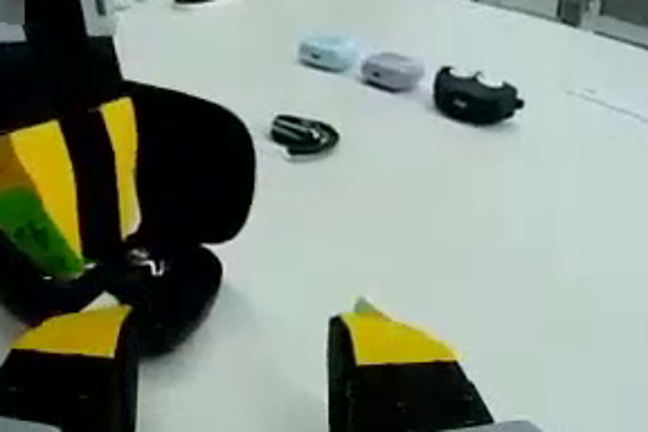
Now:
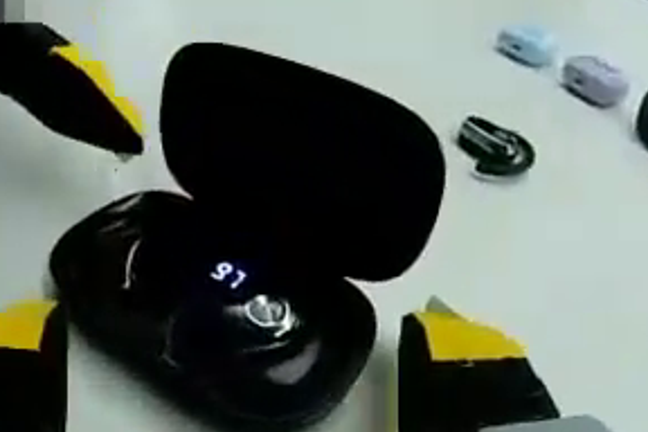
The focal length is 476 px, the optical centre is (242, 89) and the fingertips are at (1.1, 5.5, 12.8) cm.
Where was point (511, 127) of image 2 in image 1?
[315, 117]
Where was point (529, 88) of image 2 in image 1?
[332, 88]
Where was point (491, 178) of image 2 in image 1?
[301, 158]
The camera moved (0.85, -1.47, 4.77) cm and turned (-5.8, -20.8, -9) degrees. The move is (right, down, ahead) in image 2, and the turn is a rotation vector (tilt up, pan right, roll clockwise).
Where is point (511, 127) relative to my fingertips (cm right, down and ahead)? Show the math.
Same point in image 1: (315, 117)
Lens distortion: too large to triangulate
Depth ≈ 23.5 cm
Right of the camera ≈ 15.1 cm
Down from the camera ≈ 2.1 cm
From the fingertips = (right, down, depth) − fingertips = (15.1, 2.1, 23.5) − (1.1, 5.5, 12.8) = (14.0, -3.4, 10.7) cm
Between the fingers? no
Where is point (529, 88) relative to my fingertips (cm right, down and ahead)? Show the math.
Same point in image 1: (332, 88)
Lens distortion: significant, but it mostly cancels in the depth
Without the rotation = (332, 88) rotated by (5.8, 20.8, 9) degrees = (537, 67)
Disparity in y = 67 − 88 = -21 px
Pixels from centre = 67 − 89 = -22 px
Depth = (focal length × move down − pixels from centre × move ahead) ÷ disparity = (476 × (-1.47) − (-22) × 4.77) ÷ (-21) = (-699.72 − (-104.94)) ÷ (-21) = -594.78 ÷ (-21) = 28.3 cm
Right of the camera ≈ 19.7 cm
Down from the camera ≈ -0.1 cm
From the fingertips = (right, down, depth) − fingertips = (19.7, -0.1, 28.3) − (1.1, 5.5, 12.8) = (18.6, -5.6, 15.5) cm
Between the fingers? no
